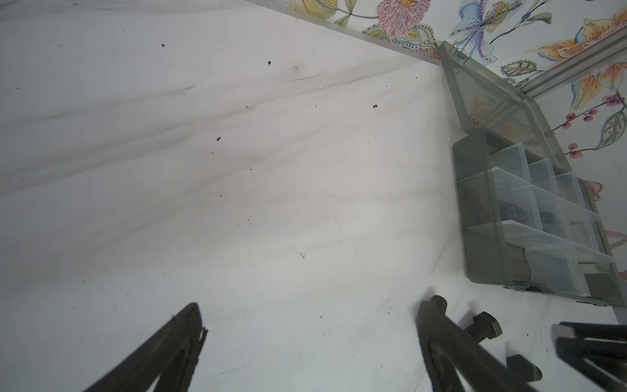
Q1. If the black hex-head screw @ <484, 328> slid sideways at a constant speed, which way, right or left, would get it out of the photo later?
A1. left

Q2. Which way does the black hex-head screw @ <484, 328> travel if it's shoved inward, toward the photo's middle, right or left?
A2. left

